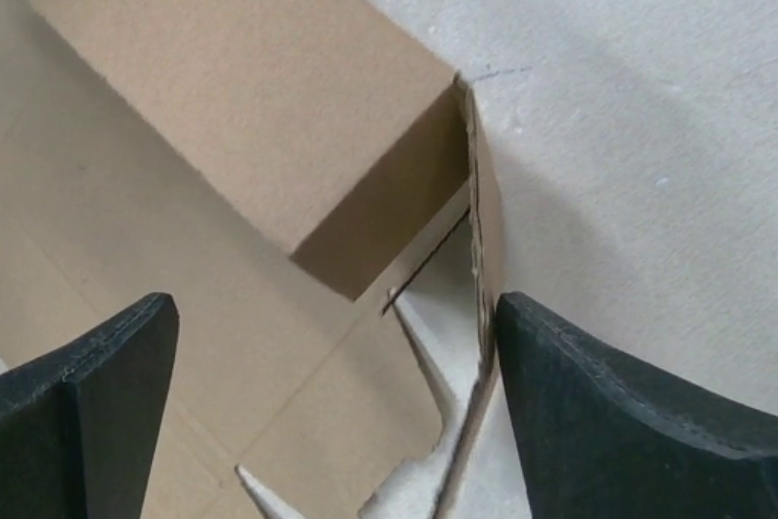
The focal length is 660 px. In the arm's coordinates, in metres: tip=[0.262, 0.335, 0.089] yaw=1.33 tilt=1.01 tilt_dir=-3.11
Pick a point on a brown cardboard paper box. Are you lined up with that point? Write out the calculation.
Brown cardboard paper box: at (209, 128)
Where the gripper would land if it went straight down: (361, 302)
Gap right in the picture: about -0.017 m
Gap up in the picture: about 0.037 m
Picture right, in the arm's axes = (cos(yaw), sin(yaw)) = (cos(1.33), sin(1.33)) = (0.238, 0.971)
Picture up, in the arm's axes = (-sin(yaw), cos(yaw)) = (-0.971, 0.238)
Move = gap right * picture right + gap up * picture up = -0.017 * (0.238, 0.971) + 0.037 * (-0.971, 0.238) = (-0.040, -0.008) m
Goal = tip + move = (0.262, 0.335) + (-0.040, -0.008) = (0.222, 0.327) m
Distance to move = sqrt((-0.040)^2 + (-0.008)^2) = 0.041 m
Lined up (within 0.02 m)? 0.041 >= 0.02, so no
